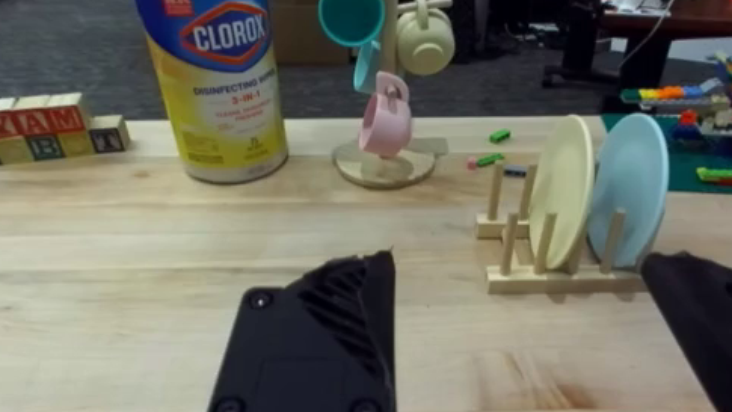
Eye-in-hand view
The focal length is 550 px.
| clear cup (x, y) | Clear cup not found. |
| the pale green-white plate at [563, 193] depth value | 39.1 cm. |
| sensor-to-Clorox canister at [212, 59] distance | 48.0 cm. |
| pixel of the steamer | No steamer in this image. |
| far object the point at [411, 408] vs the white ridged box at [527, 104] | White ridged box not visible. |
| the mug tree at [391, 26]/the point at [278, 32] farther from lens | The point at [278, 32]. |
